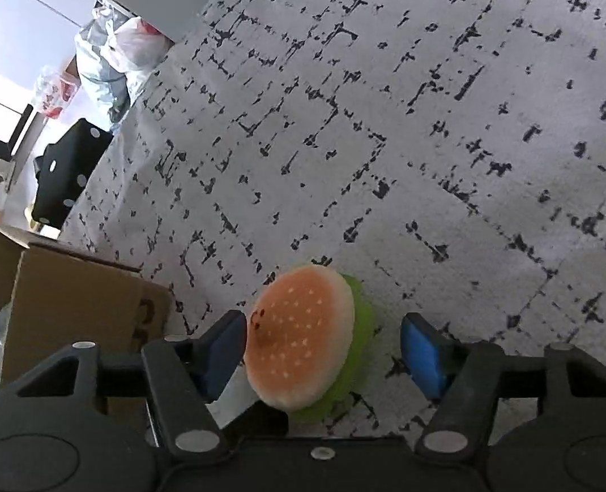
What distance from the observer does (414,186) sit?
0.171 metres

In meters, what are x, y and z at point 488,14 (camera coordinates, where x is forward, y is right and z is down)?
(0.162, 0.086, -0.107)

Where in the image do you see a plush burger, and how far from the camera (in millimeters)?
[305,338], 148 millimeters

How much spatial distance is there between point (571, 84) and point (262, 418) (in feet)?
0.611

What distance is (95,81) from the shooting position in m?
1.306

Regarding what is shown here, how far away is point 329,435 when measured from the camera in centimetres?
16.2

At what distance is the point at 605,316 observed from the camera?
11.0 cm

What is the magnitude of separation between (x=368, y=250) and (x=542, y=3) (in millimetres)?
139

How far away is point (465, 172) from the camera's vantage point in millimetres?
157

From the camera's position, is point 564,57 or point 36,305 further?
point 36,305

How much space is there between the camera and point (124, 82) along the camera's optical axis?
135.8 cm

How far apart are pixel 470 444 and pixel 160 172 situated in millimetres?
278

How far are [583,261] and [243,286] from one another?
15.7 cm

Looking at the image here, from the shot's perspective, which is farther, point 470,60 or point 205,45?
point 205,45

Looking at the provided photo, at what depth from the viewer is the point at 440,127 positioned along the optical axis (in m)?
0.169

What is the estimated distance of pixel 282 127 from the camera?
228 mm

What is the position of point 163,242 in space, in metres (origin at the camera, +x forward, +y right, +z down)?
(0.269, -0.092, -0.002)

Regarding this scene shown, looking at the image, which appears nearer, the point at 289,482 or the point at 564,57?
the point at 289,482
